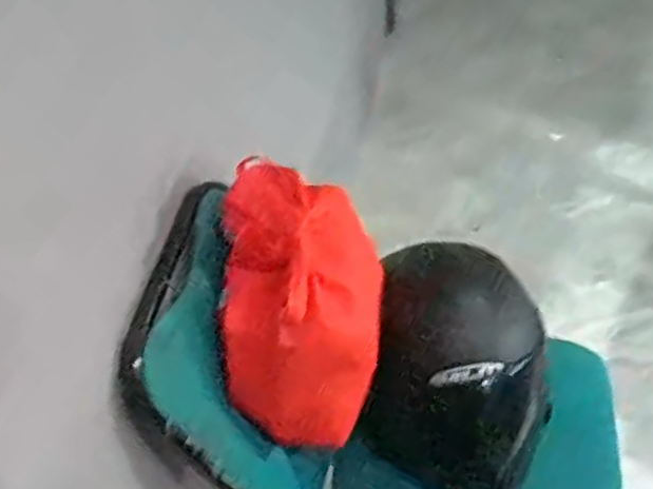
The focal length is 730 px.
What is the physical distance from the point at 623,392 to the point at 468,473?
2.171 ft

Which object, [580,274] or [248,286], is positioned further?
[580,274]

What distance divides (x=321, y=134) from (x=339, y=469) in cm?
100.1

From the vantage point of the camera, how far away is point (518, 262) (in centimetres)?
183.5

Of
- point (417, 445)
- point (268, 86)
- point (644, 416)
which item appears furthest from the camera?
point (268, 86)

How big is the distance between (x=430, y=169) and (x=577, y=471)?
978 millimetres

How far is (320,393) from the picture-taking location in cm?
89.2

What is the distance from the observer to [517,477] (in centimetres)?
104.3

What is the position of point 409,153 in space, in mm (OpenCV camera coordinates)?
(213, -234, 1877)

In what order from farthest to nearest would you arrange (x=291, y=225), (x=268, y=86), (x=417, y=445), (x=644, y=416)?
(x=268, y=86) > (x=644, y=416) > (x=417, y=445) > (x=291, y=225)

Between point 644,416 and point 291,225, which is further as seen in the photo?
point 644,416

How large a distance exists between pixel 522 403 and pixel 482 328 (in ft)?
0.447

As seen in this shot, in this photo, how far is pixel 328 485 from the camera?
3.367 ft

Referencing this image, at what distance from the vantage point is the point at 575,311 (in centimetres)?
181.1

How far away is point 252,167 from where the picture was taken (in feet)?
2.773

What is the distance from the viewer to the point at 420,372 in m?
1.034

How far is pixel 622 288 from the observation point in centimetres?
177.4

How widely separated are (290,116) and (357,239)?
2.998 feet

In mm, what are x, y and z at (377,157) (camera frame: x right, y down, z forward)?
(129, -223, 1875)

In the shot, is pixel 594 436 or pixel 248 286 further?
pixel 594 436

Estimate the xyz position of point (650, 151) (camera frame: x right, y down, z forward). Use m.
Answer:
(0.870, -0.251, 1.973)

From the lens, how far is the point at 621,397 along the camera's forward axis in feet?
5.050

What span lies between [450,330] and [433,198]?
0.915 meters
